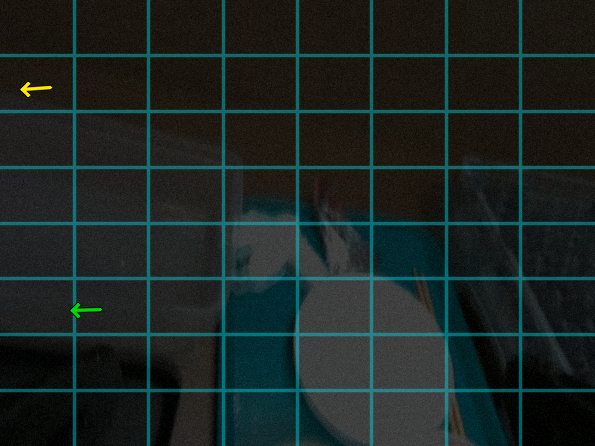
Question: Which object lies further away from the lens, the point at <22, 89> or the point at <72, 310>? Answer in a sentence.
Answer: It's the point at <22, 89>.

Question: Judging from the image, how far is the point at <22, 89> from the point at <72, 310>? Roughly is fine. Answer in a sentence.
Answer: That's roughly 370 millimeters.

